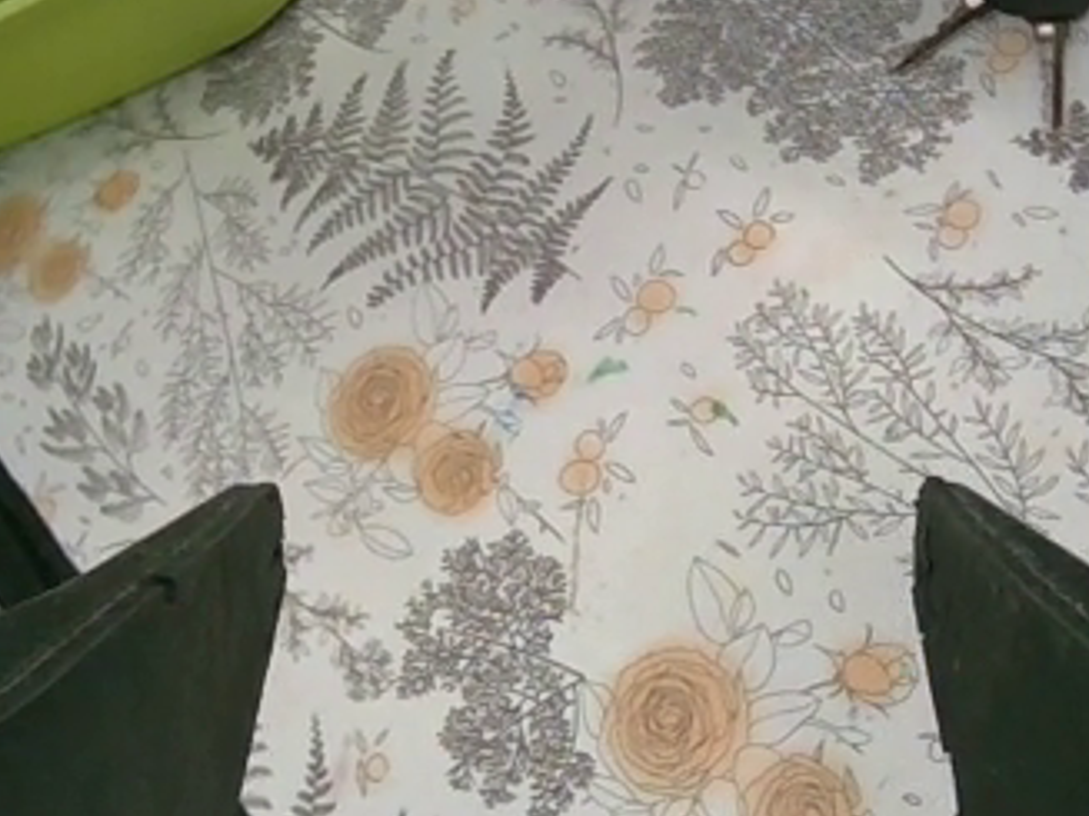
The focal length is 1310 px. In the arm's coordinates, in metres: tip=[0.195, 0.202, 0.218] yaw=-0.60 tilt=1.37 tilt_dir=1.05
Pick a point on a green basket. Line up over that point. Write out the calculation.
Green basket: at (38, 31)
Where the gripper would land: (924, 786)
Offset right in the picture ≈ -0.279 m
Offset up in the picture ≈ 0.271 m
Picture right, in the arm's axes = (cos(yaw), sin(yaw)) = (cos(-0.60), sin(-0.60)) = (0.825, -0.565)
Picture up, in the arm's axes = (-sin(yaw), cos(yaw)) = (0.565, 0.825)
Move = offset right × picture right + offset up × picture up = -0.279 × (0.825, -0.565) + 0.271 × (0.565, 0.825) = (-0.077, 0.381) m
Target = tip + move = (0.195, 0.202) + (-0.077, 0.381) = (0.118, 0.583) m
Distance to move = √((-0.077)² + 0.381²) = 0.389 m
Lined up already (within 0.02 m)? 0.389 ≥ 0.02, so no
